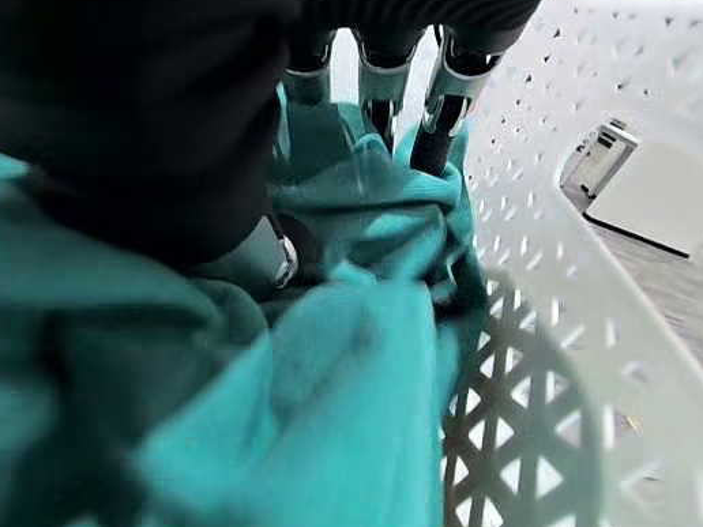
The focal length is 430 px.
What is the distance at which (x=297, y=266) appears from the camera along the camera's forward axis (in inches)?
3.95

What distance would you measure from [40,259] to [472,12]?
0.282 feet

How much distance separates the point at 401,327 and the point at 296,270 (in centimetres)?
2.8

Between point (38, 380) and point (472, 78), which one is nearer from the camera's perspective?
point (38, 380)

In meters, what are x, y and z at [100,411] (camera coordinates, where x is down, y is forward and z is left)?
(0.022, 0.062, 0.037)

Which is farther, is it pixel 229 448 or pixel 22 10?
pixel 229 448

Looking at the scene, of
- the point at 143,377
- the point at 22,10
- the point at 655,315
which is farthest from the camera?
the point at 655,315

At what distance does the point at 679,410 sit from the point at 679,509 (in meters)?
0.017

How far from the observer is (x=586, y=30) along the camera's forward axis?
160 mm

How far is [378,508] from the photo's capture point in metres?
0.066

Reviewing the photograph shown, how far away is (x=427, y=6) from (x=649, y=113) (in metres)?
0.083

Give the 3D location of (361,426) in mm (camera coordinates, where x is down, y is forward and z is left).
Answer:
(27, 71, -2)

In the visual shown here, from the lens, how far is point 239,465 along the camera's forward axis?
0.213ft

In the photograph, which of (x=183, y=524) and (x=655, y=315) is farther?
(x=655, y=315)

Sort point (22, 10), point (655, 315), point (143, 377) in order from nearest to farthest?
point (22, 10) → point (143, 377) → point (655, 315)

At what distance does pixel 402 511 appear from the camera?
0.068 meters

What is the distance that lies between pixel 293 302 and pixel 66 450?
45 mm

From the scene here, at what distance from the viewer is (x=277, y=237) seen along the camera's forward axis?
0.092 m

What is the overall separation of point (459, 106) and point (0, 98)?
0.345ft

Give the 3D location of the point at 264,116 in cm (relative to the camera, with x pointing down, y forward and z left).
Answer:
(-2.3, 6.7, 1.4)

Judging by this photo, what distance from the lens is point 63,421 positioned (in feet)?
0.201

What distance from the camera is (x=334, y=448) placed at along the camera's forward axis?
0.067 m

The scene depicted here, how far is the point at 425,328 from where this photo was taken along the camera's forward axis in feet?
0.306
